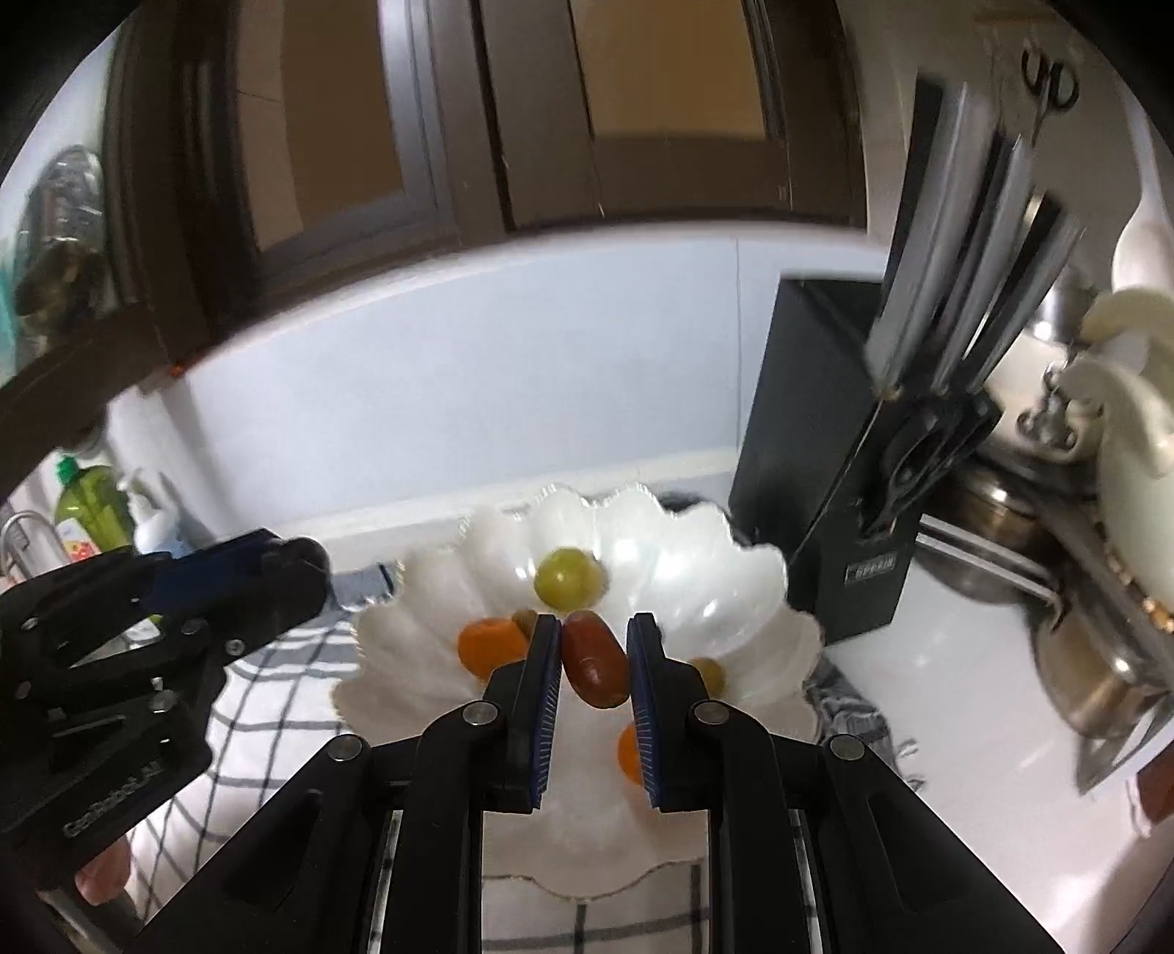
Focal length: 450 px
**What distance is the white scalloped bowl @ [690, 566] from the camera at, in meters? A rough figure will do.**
Looking through the camera, the white scalloped bowl @ [690, 566] is about 0.31 meters away.

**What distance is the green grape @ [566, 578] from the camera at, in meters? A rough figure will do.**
Looking through the camera, the green grape @ [566, 578] is about 0.31 meters away.

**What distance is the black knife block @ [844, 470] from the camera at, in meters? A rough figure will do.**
Looking through the camera, the black knife block @ [844, 470] is about 0.20 meters away.

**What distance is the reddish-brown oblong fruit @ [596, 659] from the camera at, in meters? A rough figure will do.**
Looking through the camera, the reddish-brown oblong fruit @ [596, 659] is about 0.11 meters away.

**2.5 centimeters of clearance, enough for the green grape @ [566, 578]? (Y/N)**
N

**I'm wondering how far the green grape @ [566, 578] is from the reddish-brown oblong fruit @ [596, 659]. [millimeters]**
A straight line from the reddish-brown oblong fruit @ [596, 659] to the green grape @ [566, 578] would be 199 millimeters long.

